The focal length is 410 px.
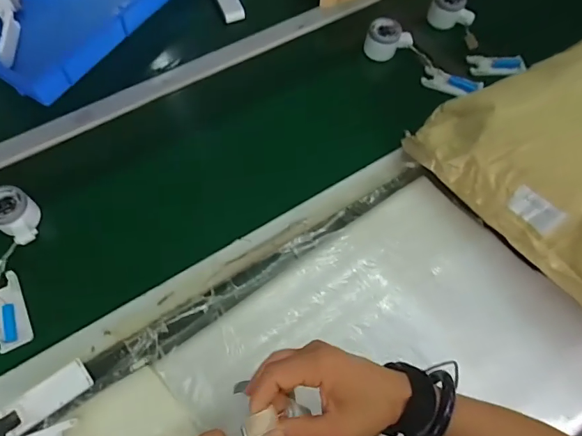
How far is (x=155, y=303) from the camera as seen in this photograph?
1.821 ft

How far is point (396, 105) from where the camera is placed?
0.69m

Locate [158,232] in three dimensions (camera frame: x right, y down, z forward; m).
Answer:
(-0.274, 0.029, 0.835)

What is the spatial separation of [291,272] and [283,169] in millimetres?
264

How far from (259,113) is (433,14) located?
1.292ft

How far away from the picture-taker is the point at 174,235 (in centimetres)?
83.6

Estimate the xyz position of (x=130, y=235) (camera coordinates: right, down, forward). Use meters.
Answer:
(-0.330, 0.036, 0.829)

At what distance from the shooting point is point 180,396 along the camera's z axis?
1.652ft

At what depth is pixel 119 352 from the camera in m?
0.52

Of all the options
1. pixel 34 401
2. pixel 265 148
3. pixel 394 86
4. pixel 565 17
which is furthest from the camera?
pixel 565 17

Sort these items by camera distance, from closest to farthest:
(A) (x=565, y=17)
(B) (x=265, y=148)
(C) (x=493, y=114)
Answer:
(C) (x=493, y=114) → (B) (x=265, y=148) → (A) (x=565, y=17)

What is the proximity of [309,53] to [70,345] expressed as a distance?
2.084 feet

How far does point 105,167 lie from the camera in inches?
32.12

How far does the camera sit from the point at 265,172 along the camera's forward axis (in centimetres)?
79.9

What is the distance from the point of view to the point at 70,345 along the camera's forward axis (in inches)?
20.65

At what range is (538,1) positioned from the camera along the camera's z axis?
112.5 centimetres

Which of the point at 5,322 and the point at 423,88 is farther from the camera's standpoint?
the point at 423,88

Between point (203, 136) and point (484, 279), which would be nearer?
point (484, 279)

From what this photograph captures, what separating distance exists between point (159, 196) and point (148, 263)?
0.14 m

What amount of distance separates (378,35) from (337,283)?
0.47 metres

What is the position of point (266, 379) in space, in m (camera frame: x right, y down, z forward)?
(-0.019, 0.122, 0.309)

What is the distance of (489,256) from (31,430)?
64.5 centimetres

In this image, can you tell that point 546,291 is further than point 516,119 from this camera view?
Yes
